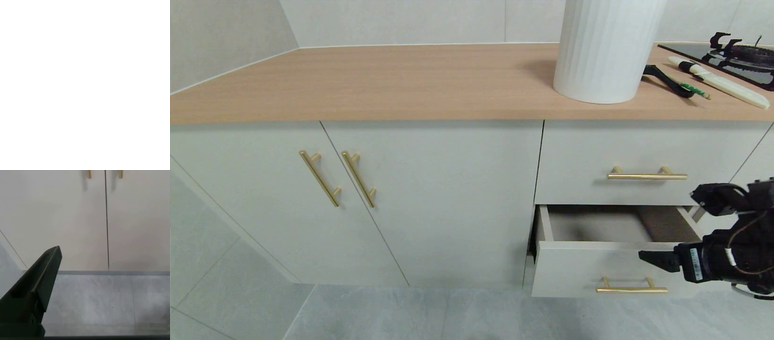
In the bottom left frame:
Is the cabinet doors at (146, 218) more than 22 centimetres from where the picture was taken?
yes
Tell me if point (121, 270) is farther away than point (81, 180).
yes
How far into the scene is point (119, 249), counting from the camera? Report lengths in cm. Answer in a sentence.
Along the camera's viewing axis, point (119, 249) is 61.4 centimetres out.
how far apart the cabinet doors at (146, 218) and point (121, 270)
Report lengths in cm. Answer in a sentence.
The distance of the cabinet doors at (146, 218) from point (121, 270) is about 30.3 centimetres.
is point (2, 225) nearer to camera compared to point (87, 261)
yes
